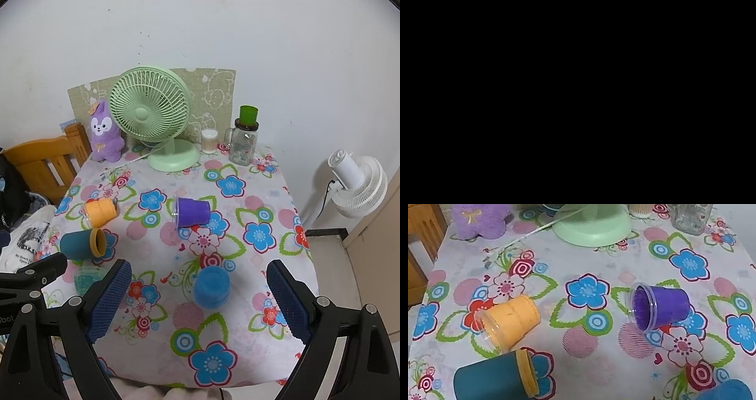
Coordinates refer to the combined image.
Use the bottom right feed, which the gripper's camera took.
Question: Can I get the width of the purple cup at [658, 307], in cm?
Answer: Just about 6.3cm.

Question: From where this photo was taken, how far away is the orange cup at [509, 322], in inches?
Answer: Somewhere near 14.5in.

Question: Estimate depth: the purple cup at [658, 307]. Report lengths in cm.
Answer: 36.4cm, roughly.

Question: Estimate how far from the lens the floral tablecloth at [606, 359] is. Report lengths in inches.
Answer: The floral tablecloth at [606, 359] sits about 15.7in away.

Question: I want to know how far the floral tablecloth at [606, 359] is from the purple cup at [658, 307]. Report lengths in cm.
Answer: Approximately 10.9cm.

